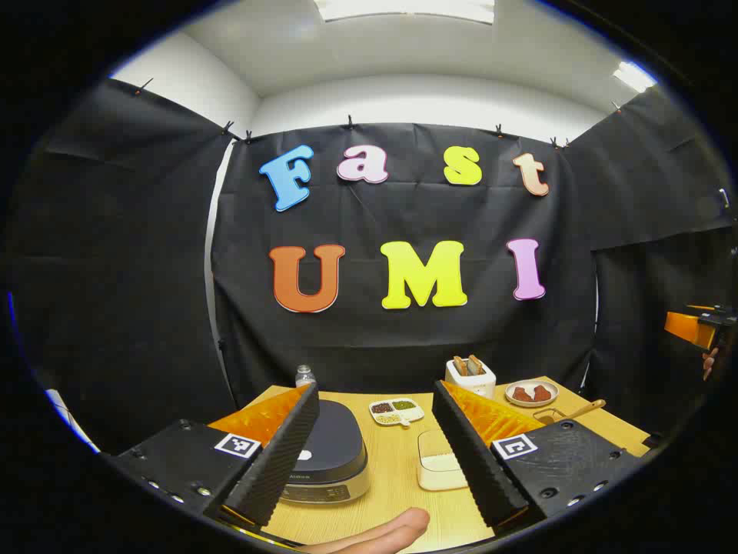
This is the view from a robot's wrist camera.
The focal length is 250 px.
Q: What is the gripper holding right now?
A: Nothing, it's empty.
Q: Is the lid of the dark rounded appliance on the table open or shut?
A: The lid of the dark appliance is shut.
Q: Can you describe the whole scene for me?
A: A gripper with two dark jaws and orange parts reaches over a light wooden table set with food and kitchen items, including a white toaster, a divided tray and a dark rounded appliance. Black cloth covers the walls behind it, with big colourful letters spelling "Fast UMI". A hand shows at the bottom edge, and another orange gripper is visible at the right.
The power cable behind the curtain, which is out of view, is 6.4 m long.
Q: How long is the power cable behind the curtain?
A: 6.4 m
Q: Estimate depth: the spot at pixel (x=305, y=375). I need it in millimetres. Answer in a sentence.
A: The spot at pixel (x=305, y=375) sits about 636 millimetres away.
